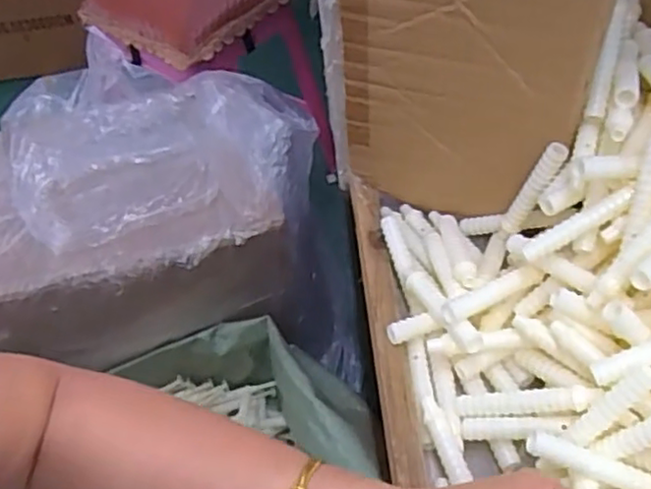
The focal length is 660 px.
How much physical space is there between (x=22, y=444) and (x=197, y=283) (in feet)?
1.818

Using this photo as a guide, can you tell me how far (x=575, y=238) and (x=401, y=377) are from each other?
0.145 metres

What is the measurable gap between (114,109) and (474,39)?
636mm

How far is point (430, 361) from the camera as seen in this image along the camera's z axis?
44.1 cm

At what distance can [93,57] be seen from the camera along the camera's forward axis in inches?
39.23

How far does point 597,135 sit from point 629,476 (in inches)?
8.54

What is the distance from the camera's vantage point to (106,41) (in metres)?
0.969

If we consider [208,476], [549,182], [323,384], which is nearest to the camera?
[208,476]

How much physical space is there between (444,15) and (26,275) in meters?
0.659

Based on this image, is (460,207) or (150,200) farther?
(150,200)

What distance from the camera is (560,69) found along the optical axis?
15.96 inches

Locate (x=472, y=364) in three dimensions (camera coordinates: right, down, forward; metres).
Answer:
(0.098, 0.080, 0.436)

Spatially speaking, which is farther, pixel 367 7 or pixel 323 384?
pixel 323 384

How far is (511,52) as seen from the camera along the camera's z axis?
40.7 cm

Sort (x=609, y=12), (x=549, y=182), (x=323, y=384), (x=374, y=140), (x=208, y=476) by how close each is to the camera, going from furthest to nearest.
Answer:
(x=323, y=384)
(x=374, y=140)
(x=549, y=182)
(x=609, y=12)
(x=208, y=476)

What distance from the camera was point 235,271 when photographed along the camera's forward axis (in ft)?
2.925

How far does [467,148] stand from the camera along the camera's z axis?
0.486 metres

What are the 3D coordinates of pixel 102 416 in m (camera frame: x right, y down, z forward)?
(-0.111, 0.086, 0.344)

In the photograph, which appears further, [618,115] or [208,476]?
[618,115]

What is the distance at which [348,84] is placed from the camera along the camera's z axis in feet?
1.550

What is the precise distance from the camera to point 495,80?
0.428m

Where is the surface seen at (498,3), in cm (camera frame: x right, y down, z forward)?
(10.2, -14.2, 38.4)

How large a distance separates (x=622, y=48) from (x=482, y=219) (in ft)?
0.541
